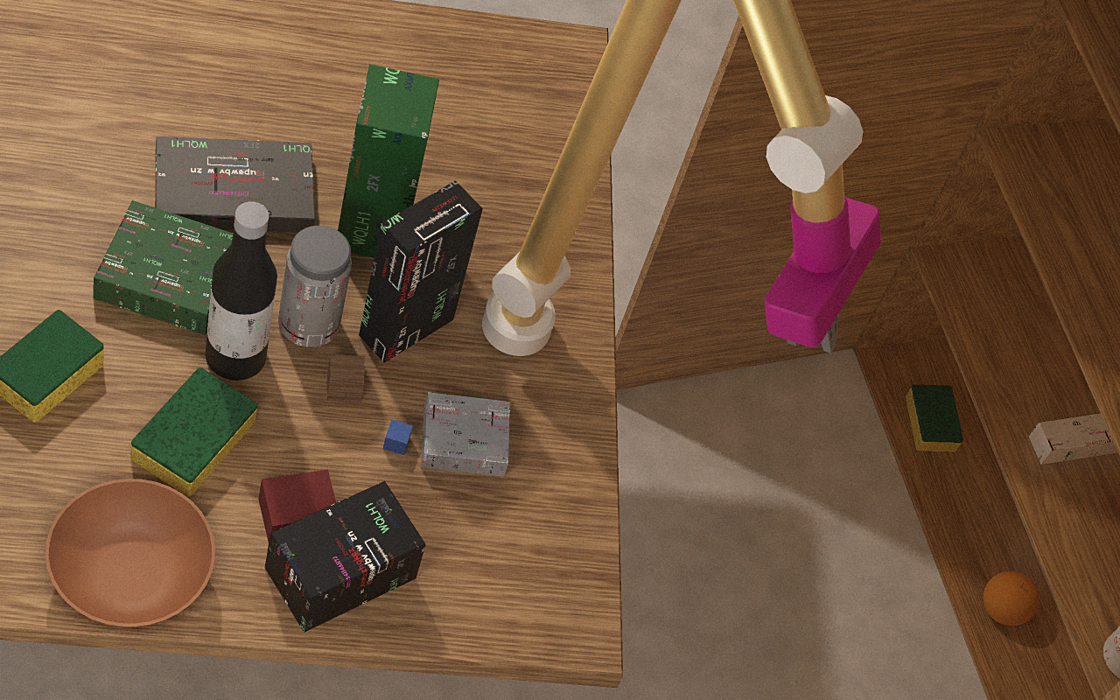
(1) the depth at the spot at [154, 547] (metres)? Digits only.
Solution: 1.93
(2) Find the difference in distance from the camera, the spot at [850, 507] versus the box at [419, 270]. (in metres) Digits only.
Solution: 0.95
(3) Camera-to-spot at [111, 97] range (metres)? Digits only.
Solution: 2.22
(4) closer to camera: the spot at [513, 218] or the bowl at [129, 552]?
Solution: bowl at [129, 552]
(5) Find which of the spot at [128, 698] and the spot at [605, 142] lies farther from the camera.
Solution: spot at [128, 698]
(6) How far is the spot at [391, 139] from me, looking through this camera (metres)? Digits only.
Solution: 2.01
